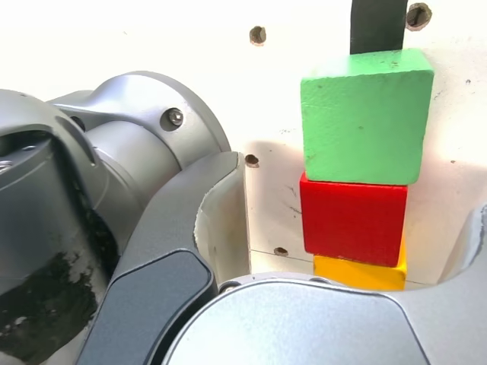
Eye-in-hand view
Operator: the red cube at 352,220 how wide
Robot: That'd be about 1.5 in.
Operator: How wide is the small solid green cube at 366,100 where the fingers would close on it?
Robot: 1.6 in or so.
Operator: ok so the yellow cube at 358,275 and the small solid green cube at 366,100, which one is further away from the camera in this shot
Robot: That would be the yellow cube.
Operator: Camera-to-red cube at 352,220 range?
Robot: The red cube at 352,220 sits about 4.8 in away.
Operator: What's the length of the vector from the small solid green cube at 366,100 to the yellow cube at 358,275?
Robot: My estimate is 3.1 in.
